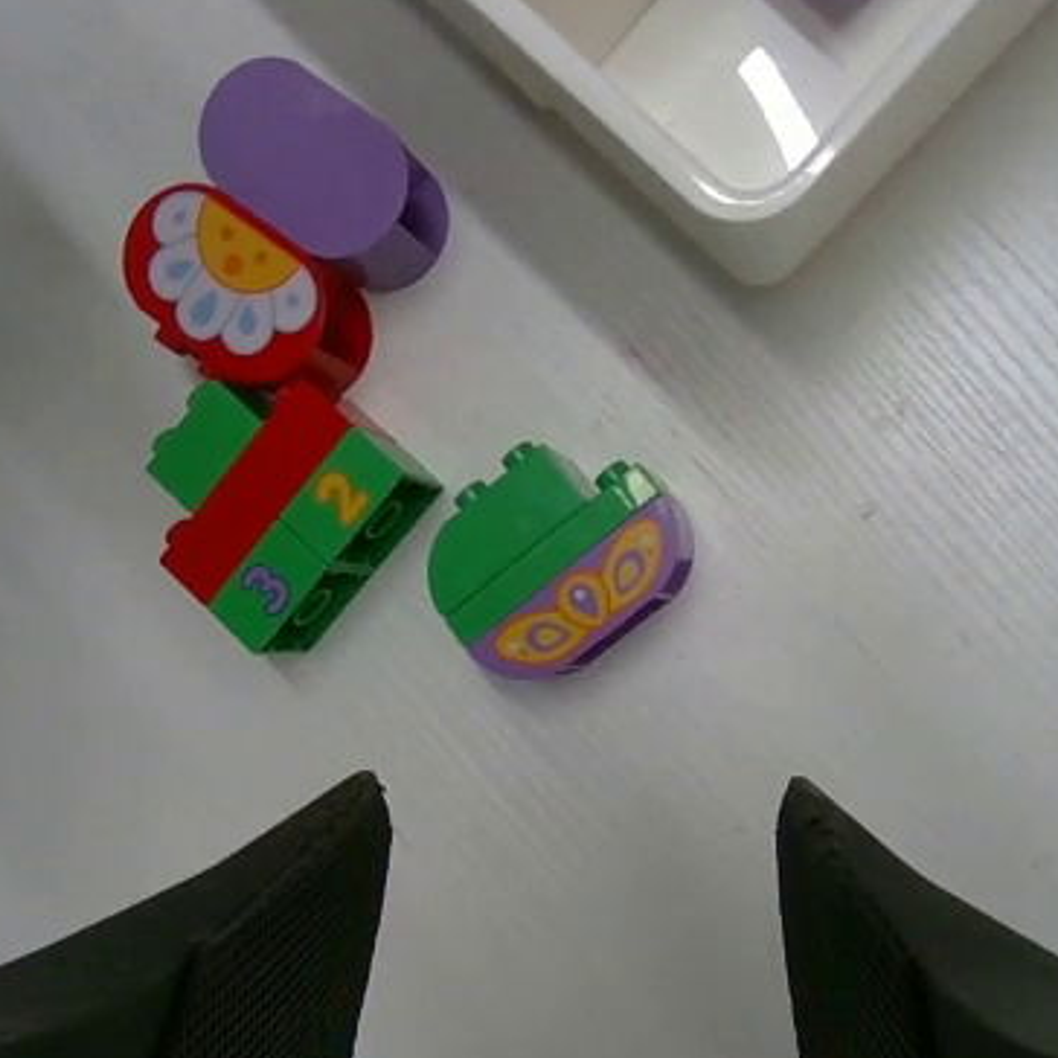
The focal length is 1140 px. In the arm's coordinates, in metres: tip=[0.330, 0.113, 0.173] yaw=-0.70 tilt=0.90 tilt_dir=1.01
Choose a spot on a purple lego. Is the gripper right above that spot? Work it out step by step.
Purple lego: at (292, 149)
Spot straight below the gripper: (710, 736)
Error right in the picture ≈ -0.106 m
Error up in the picture ≈ 0.152 m
Picture right, in the arm's axes = (cos(yaw), sin(yaw)) = (cos(-0.70), sin(-0.70)) = (0.765, -0.644)
Picture up, in the arm's axes = (-sin(yaw), cos(yaw)) = (0.644, 0.765)
Move = error right × picture right + error up × picture up = -0.106 × (0.765, -0.644) + 0.152 × (0.644, 0.765) = (0.017, 0.185) m
Goal = tip + move = (0.330, 0.113) + (0.017, 0.185) = (0.347, 0.298) m
Length of the move = √(0.017² + 0.185²) = 0.186 m
Lined up (within 0.02 m)? 0.186 ≥ 0.02, so no
